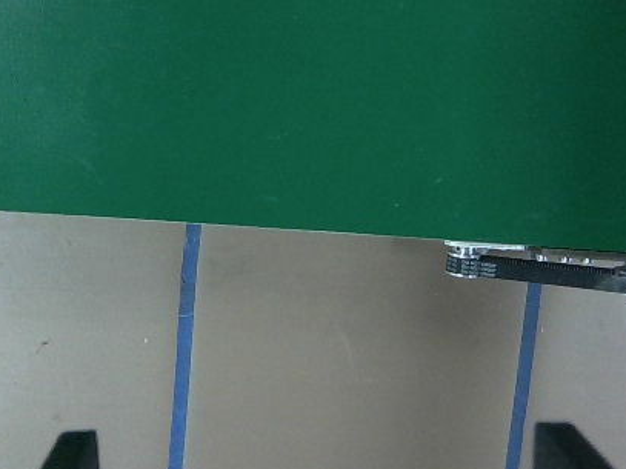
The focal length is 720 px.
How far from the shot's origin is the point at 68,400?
19.12 inches

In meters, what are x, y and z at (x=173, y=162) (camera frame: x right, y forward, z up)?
(-0.079, 0.397, 0.041)

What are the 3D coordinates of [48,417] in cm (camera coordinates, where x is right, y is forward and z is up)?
(-18.1, 48.6, -12.5)

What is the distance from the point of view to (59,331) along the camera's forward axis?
0.477 meters

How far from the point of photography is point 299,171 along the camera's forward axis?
1.331ft

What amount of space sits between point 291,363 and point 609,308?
0.226 meters

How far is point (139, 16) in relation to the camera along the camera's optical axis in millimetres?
382

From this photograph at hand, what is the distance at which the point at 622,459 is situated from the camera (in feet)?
1.778

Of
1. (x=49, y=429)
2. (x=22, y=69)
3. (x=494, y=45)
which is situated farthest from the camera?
(x=49, y=429)

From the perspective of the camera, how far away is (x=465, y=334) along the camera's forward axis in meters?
0.512

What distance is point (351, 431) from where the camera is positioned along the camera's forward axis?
0.514 meters

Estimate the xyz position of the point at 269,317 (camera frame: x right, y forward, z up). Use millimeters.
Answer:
(-30, 493, -57)

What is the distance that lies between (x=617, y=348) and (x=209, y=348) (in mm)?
286

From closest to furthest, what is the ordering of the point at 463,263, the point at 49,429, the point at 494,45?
the point at 494,45 → the point at 463,263 → the point at 49,429

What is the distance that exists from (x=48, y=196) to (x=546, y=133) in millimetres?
286

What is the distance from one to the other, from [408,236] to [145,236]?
0.574ft

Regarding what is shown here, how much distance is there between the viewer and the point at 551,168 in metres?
0.424

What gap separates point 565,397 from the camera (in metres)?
0.529

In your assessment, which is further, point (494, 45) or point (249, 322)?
point (249, 322)

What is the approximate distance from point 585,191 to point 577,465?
32.4 centimetres

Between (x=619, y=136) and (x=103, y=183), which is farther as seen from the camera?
(x=619, y=136)

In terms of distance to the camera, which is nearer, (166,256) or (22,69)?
(22,69)

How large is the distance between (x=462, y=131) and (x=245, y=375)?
221mm
